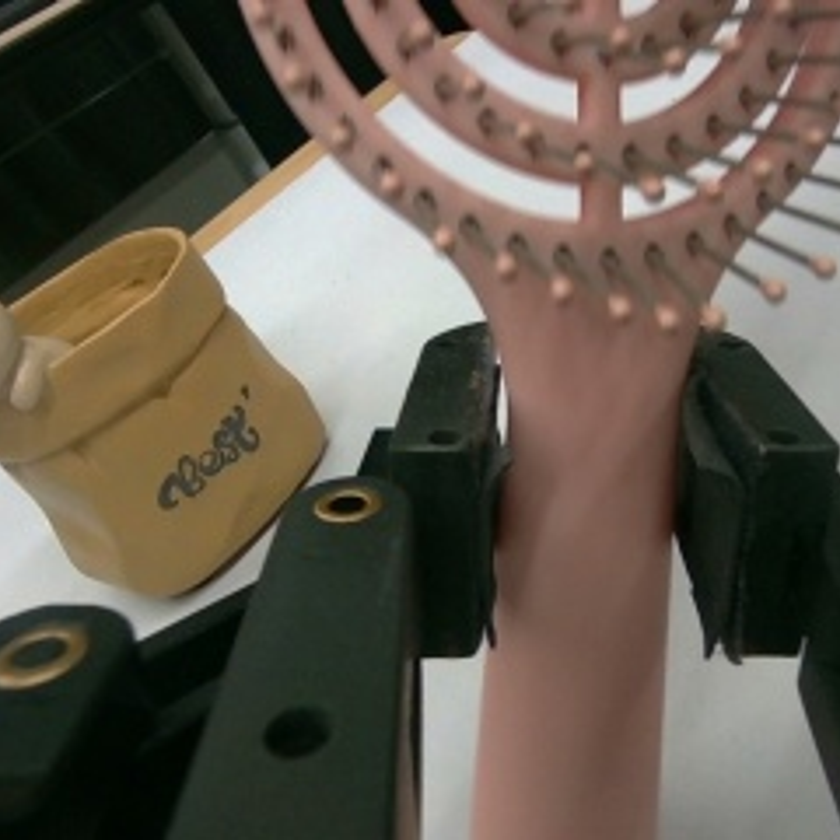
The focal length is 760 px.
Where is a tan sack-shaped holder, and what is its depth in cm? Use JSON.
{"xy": [169, 442], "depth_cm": 20.0}
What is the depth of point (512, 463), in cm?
9.4
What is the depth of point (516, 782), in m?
0.096
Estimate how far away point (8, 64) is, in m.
0.952
